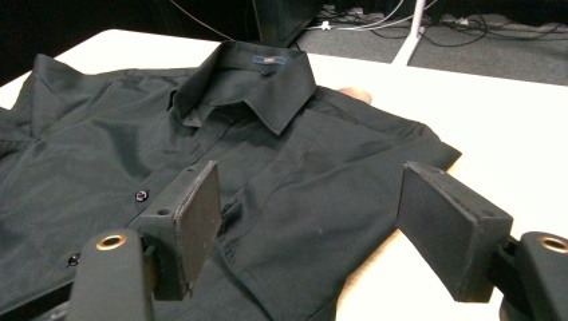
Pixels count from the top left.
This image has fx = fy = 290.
I'd like the distance from the camera to the spot at pixel (283, 35). Answer in centimetres. Reply in plain English. From the viewpoint of this photo, the spot at pixel (283, 35) is 153.9 cm away.
the spot at pixel (40, 150) further than 60 cm from cam No
Does the spot at pixel (260, 261) lie farther from the camera than the spot at pixel (511, 102)? No
Compare the depth of the spot at pixel (107, 76) and the spot at pixel (19, 278); which is closer to the camera? Reply in plain English. Looking at the spot at pixel (107, 76) and the spot at pixel (19, 278), what sits nearer the lens is the spot at pixel (19, 278).
How far does the spot at pixel (279, 257) lie from the point of view of this shot, in centimetres? Reply in plain English. In camera coordinates, the spot at pixel (279, 257) has a depth of 19.8 cm.
Can you estimate how far the spot at pixel (511, 102) is from the spot at pixel (283, 35), in centimetres? Reply in plain English. Straight-line distance, the spot at pixel (283, 35) to the spot at pixel (511, 102): 140.7 cm.
How far does the spot at pixel (279, 257) sit from the spot at pixel (40, 150), in centimetres? Reply in plain English. The spot at pixel (279, 257) lies at a distance from the spot at pixel (40, 150) of about 31.3 cm.
how far is it the spot at pixel (260, 261) to the spot at pixel (19, 278)
Answer in centimetres. Reply in plain English. The segment joining the spot at pixel (260, 261) and the spot at pixel (19, 278) has a length of 19.6 cm.
